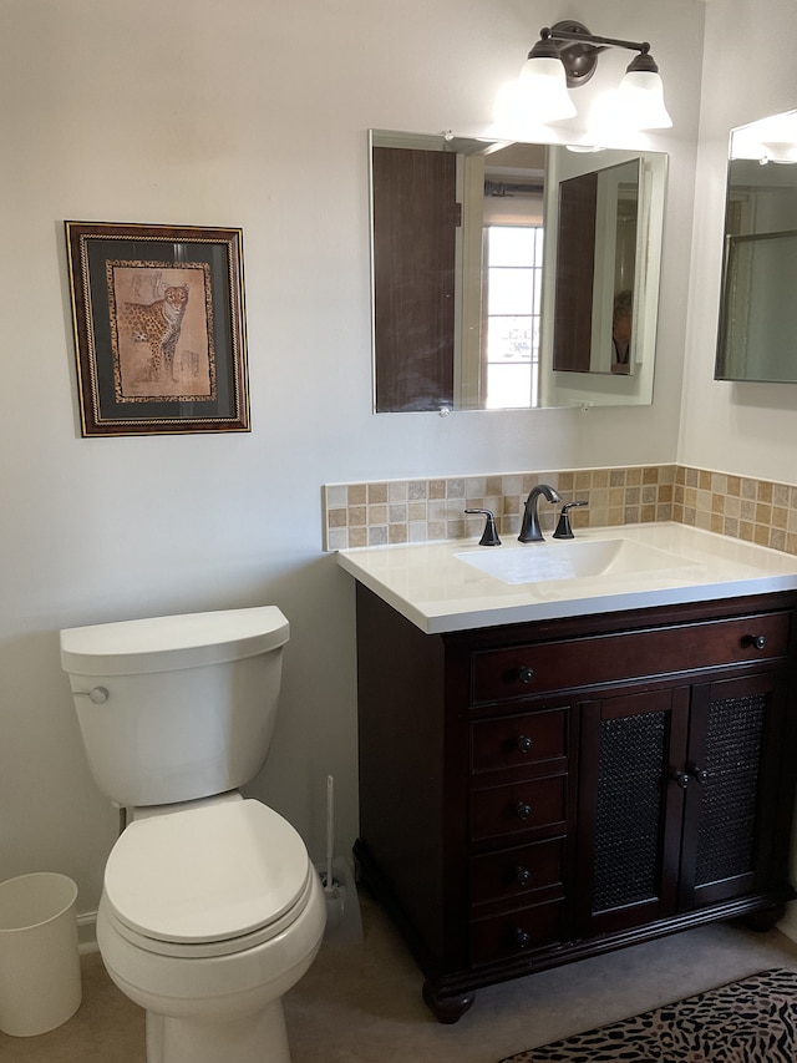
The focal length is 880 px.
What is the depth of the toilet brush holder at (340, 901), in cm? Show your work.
Endpoints: (338, 858), (347, 944)
Actual span ≈ 21.1 cm
Span in pixels = √((347 - 338)² + (944 - 858)²) = 86 px
Depth = focal length × actual span / span in pixels = 880 × 21.1 / 86 = 215.9 cm
